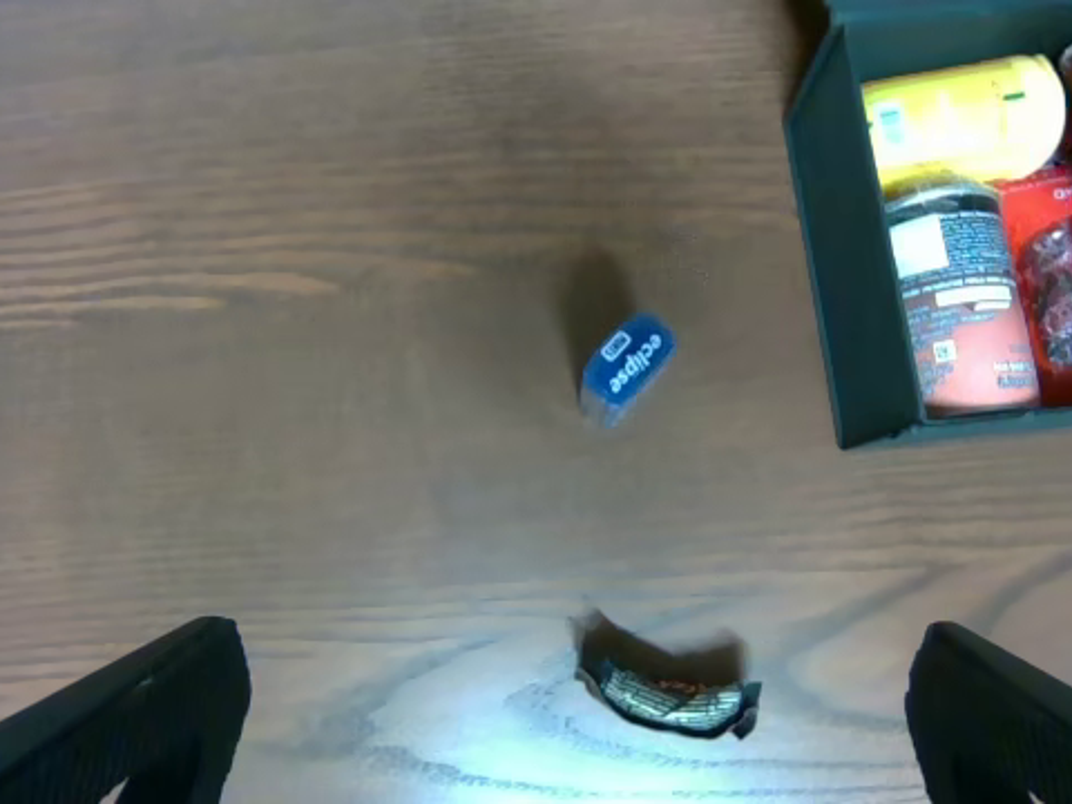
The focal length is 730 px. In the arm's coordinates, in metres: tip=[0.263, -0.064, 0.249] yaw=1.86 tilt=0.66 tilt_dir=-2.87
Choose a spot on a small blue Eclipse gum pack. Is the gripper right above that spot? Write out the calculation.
Small blue Eclipse gum pack: pixel (626, 367)
Spot straight below the gripper: (559, 579)
Error right in the image ≈ 0.025 m
Error up in the image ≈ 0.085 m
Image right, in the arm's axes = (cos(yaw), sin(yaw)) = (cos(1.86), sin(1.86)) = (-0.285, 0.958)
Image up, in the arm's axes = (-sin(yaw), cos(yaw)) = (-0.958, -0.285)
Move = error right * image right + error up * image up = 0.025 * (-0.285, 0.958) + 0.085 * (-0.958, -0.285) = (-0.089, 0.000) m
Target = tip + move = (0.263, -0.064) + (-0.089, 0.000) = (0.174, -0.064) m
Distance to move = sqrt((-0.089)^2 + 0.000^2) = 0.089 m
Lined up (within 0.02 m)? 0.089 >= 0.02, so no
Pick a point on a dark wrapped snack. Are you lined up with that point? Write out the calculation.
Dark wrapped snack: pixel (671, 693)
Spot straight below the gripper: (559, 579)
Error right in the image ≈ 0.049 m
Error up in the image ≈ -0.047 m
Image right, in the arm's axes = (cos(yaw), sin(yaw)) = (cos(1.86), sin(1.86)) = (-0.285, 0.958)
Image up, in the arm's axes = (-sin(yaw), cos(yaw)) = (-0.958, -0.285)
Move = error right * image right + error up * image up = 0.049 * (-0.285, 0.958) + (-0.047) * (-0.958, -0.285) = (0.031, 0.060) m
Target = tip + move = (0.263, -0.064) + (0.031, 0.060) = (0.294, -0.004) m
Distance to move = sqrt(0.031^2 + 0.060^2) = 0.068 m
Lined up (within 0.02 m)? 0.068 >= 0.02, so no
